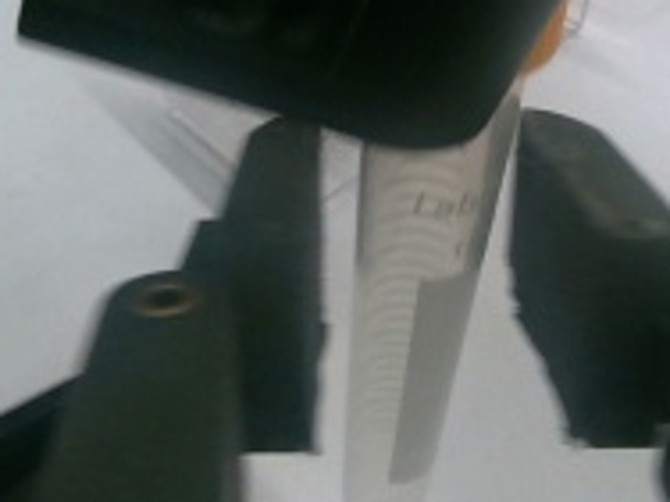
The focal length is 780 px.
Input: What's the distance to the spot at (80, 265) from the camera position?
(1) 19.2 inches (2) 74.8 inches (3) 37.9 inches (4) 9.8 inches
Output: (4) 9.8 inches
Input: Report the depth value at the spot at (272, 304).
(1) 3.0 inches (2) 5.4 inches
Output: (1) 3.0 inches
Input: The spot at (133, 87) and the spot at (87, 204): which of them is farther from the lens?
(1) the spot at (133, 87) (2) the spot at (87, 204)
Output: (1) the spot at (133, 87)
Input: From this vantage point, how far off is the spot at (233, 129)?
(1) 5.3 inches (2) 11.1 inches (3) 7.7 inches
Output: (2) 11.1 inches
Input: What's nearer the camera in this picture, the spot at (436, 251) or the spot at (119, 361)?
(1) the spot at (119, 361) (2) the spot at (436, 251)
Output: (1) the spot at (119, 361)
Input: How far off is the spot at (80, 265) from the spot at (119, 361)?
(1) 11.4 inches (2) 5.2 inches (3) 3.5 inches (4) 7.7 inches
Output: (4) 7.7 inches
